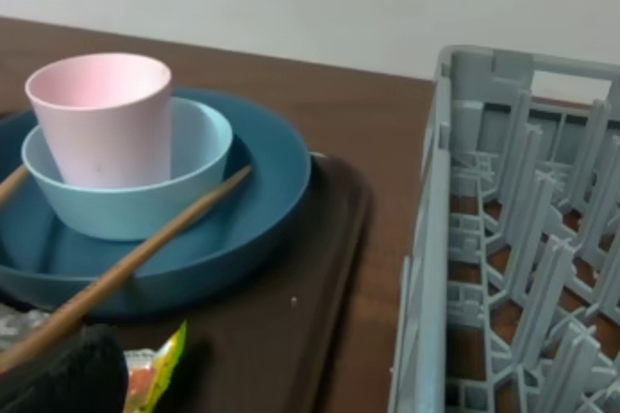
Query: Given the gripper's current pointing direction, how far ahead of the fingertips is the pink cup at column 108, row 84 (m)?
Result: ~0.263 metres
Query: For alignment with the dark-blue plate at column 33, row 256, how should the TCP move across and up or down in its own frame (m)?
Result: left: 0.207 metres, then down: 0.112 metres
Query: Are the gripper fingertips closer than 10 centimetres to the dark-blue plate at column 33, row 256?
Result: no
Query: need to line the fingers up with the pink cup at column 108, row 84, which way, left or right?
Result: left
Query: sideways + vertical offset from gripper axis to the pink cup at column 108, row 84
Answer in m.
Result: left: 0.177 metres, then down: 0.031 metres
